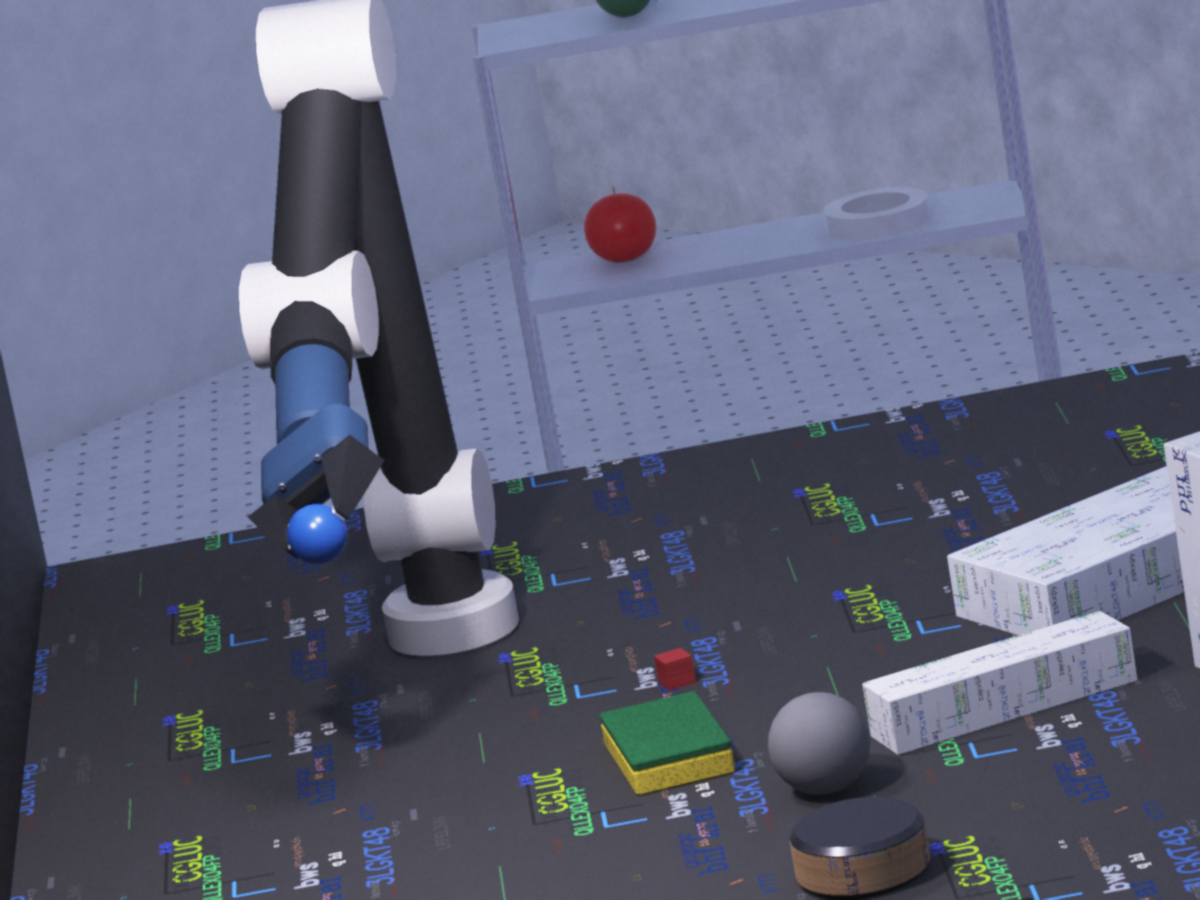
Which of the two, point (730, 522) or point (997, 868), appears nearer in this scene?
point (997, 868)

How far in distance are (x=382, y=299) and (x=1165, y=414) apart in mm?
692

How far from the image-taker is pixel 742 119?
7.28 m

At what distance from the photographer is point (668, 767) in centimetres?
316.2

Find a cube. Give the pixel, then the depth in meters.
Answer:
(675,669), 3.339 meters

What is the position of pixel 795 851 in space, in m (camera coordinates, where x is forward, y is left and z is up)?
(2.958, -0.121, -0.249)

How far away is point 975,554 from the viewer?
3.36 m

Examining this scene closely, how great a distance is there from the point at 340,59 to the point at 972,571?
1.867ft

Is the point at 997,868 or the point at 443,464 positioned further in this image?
the point at 443,464

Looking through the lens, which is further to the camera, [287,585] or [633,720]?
[287,585]

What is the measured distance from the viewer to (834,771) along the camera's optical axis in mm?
3080

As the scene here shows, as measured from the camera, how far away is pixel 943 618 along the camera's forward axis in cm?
338.6

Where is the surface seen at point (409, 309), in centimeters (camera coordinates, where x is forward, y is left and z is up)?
(340.6, 13.6, 10.0)

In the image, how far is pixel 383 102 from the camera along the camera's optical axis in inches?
288.46

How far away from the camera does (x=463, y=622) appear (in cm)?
347.4

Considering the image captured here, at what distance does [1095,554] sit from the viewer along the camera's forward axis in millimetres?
3319

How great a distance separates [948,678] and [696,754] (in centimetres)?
17.5

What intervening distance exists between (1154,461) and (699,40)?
3722mm

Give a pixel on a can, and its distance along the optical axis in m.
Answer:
[859,848], 2.931 m
